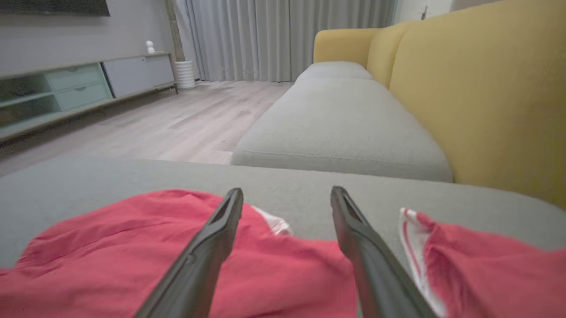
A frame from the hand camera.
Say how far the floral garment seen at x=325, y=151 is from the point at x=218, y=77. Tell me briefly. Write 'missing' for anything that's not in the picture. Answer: missing
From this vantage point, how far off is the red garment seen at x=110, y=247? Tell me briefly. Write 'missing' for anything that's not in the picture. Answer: Its depth is about 182mm.
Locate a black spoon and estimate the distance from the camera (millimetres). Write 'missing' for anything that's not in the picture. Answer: missing
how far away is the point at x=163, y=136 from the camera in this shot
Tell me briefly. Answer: 1562mm.
